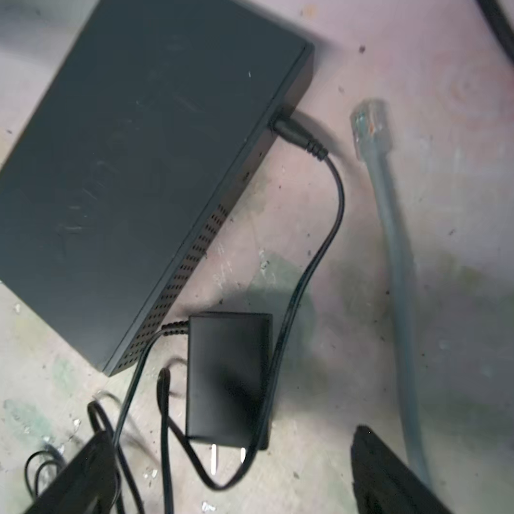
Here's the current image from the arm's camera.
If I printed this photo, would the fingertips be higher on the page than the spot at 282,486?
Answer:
yes
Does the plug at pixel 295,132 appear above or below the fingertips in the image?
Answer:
above
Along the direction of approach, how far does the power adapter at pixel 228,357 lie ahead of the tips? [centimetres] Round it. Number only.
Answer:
4
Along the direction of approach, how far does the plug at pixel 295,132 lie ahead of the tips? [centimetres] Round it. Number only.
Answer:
9
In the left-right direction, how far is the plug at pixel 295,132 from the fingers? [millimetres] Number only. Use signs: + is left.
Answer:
-31
